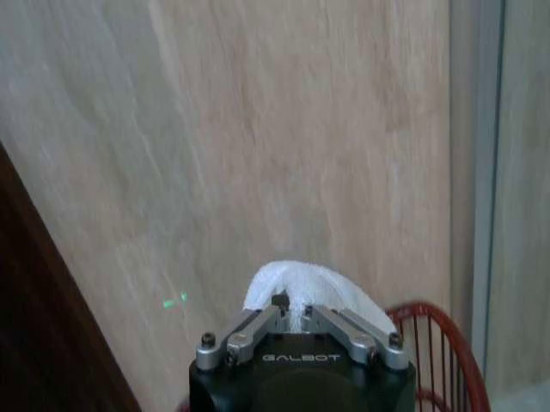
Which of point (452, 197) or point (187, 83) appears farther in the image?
point (452, 197)

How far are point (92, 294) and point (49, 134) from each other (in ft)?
0.445

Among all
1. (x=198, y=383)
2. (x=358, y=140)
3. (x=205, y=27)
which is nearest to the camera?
(x=198, y=383)

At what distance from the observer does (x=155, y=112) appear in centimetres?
26.9

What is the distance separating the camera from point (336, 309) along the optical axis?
0.193 metres

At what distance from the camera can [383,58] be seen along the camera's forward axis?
28.5 centimetres

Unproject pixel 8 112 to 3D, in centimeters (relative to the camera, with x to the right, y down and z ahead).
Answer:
(-24.4, -6.8, 25.2)

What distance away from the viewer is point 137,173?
283 mm

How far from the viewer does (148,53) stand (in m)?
0.255

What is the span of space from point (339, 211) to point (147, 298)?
23.7 centimetres

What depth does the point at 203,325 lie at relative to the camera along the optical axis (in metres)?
0.344

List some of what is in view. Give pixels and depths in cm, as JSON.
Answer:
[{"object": "cloth", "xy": [301, 287], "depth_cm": 19.5}]

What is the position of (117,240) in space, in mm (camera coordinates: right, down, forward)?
(-173, 23, 299)

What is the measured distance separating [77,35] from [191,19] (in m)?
0.099

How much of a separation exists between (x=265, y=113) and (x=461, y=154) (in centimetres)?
22.8

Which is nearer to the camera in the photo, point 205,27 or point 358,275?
point 205,27

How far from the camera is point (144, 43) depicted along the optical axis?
25.2 centimetres

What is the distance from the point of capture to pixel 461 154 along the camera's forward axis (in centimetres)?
31.9
